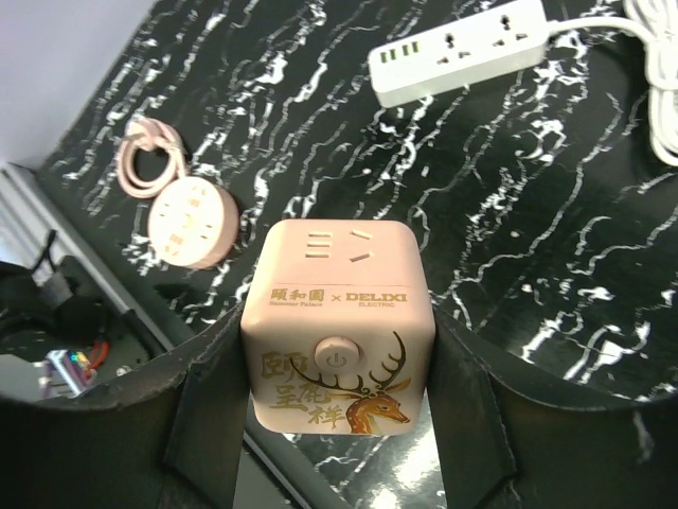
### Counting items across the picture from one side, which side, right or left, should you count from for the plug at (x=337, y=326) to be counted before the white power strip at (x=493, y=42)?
left

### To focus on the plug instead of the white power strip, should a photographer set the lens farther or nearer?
nearer

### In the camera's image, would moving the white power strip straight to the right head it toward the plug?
no

